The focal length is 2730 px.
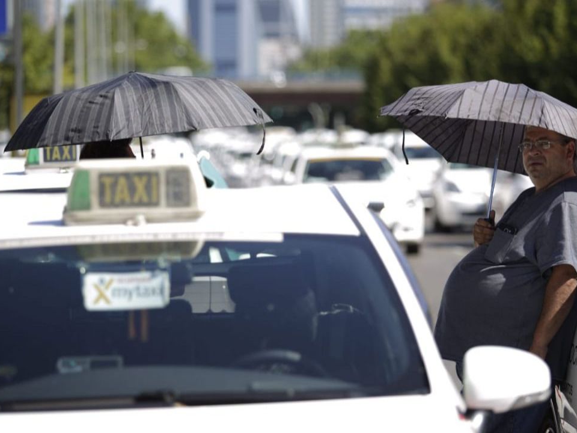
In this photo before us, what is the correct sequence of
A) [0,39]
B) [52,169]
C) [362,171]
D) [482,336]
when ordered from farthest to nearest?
1. [0,39]
2. [362,171]
3. [52,169]
4. [482,336]

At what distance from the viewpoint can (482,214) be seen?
51.2 meters

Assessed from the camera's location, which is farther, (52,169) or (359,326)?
(52,169)

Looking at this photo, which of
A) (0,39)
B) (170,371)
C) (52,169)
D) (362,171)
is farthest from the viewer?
(0,39)

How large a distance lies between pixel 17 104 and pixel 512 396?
1592 inches

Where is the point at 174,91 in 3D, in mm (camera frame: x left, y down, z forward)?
(608, -669, 14566)

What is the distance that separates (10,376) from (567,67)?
231 ft

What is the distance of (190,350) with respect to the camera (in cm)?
725

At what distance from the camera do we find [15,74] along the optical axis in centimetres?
4802

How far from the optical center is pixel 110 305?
714 centimetres

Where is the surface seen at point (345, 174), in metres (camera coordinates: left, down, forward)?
(-0.86, -0.63, 41.09)

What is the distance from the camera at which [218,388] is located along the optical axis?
22.7ft

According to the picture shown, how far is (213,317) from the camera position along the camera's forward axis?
8134 millimetres

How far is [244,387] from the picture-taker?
6.96m

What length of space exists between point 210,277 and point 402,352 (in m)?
1.59

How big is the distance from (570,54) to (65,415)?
7083 cm

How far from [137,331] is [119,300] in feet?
0.47

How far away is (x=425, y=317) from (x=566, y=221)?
306 centimetres

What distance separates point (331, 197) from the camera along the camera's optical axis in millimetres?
8562

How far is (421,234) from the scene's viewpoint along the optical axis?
40.5 m

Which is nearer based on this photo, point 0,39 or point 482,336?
point 482,336

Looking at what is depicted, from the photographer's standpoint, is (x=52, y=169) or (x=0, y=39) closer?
(x=52, y=169)

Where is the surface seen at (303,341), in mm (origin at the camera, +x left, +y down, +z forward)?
(-42, 338, 7391)
